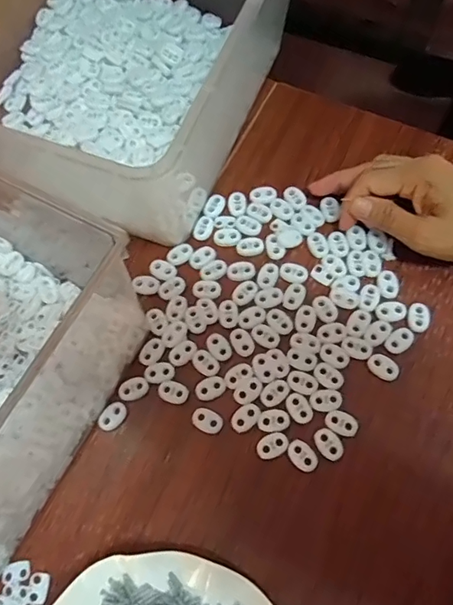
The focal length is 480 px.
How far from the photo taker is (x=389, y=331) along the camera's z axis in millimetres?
362

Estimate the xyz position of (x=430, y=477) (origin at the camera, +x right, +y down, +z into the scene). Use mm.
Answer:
(138, 119, 325)

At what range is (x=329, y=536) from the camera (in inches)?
12.57

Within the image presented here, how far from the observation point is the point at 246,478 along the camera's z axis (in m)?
0.337

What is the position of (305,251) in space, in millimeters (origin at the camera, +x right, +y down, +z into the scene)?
(65, -42, 394)

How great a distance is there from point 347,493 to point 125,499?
0.509 ft

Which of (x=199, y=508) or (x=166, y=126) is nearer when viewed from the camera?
(x=199, y=508)

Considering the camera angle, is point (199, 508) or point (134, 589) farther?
point (199, 508)

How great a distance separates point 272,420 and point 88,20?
16.73 inches

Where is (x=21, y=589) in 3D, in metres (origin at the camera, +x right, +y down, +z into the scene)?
(-0.138, 0.193, 0.325)

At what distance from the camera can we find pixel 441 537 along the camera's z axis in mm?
312

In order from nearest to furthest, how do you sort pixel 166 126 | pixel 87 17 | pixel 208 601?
pixel 208 601 < pixel 166 126 < pixel 87 17

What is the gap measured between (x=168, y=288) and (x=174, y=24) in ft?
0.885

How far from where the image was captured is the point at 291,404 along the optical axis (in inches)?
13.78

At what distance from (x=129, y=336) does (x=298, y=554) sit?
0.196 m

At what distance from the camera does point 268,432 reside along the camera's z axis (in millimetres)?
345

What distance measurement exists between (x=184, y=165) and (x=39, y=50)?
21.1 cm

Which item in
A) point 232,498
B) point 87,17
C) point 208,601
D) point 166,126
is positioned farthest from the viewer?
point 87,17

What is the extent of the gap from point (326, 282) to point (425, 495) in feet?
0.547

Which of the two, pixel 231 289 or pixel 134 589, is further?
pixel 231 289

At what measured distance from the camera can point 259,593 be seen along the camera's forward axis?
29.4cm

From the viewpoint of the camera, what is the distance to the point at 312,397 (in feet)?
1.151

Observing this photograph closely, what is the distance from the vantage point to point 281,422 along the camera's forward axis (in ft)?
1.136
